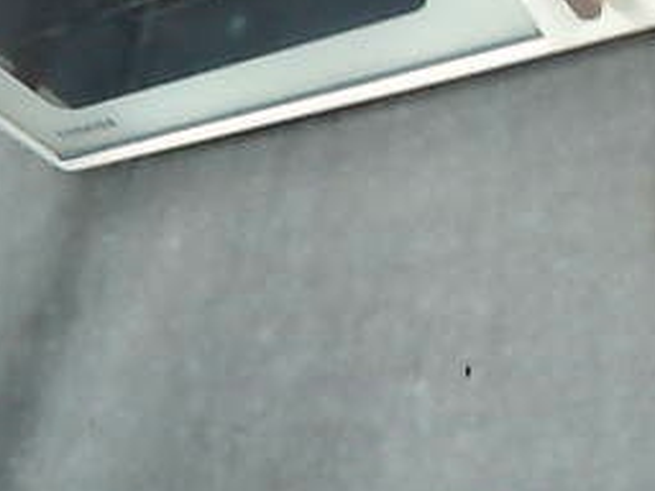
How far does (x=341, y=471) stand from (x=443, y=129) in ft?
0.56

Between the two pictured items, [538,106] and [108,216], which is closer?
[538,106]

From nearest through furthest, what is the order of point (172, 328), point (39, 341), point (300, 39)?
point (300, 39) < point (172, 328) < point (39, 341)

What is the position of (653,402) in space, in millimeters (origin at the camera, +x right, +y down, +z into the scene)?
(124, 60, 434)

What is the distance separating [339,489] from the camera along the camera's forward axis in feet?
1.62

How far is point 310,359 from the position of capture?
53.4 cm

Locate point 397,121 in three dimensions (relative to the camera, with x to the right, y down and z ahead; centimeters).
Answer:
(3.5, -6.1, 57.4)

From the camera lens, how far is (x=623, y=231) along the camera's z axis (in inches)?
18.75

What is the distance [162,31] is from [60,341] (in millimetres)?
192

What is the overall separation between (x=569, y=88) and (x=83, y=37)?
0.23 m

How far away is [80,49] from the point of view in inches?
22.28

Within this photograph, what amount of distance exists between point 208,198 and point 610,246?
234mm

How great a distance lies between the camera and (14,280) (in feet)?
2.24

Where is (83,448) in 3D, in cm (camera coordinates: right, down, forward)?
(-12.6, 10.5, 58.9)

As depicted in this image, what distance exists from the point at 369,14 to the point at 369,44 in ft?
0.07

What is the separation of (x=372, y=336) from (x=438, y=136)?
0.341ft

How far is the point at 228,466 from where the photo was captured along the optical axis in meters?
0.53

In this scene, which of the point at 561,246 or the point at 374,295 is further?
the point at 374,295

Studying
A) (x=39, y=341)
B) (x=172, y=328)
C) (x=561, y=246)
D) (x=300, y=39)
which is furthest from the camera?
(x=39, y=341)

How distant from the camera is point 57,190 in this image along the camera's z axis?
2.301ft

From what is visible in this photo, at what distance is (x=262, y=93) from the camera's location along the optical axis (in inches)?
22.37

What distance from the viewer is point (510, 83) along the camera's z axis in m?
0.55

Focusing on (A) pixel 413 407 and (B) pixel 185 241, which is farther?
(B) pixel 185 241
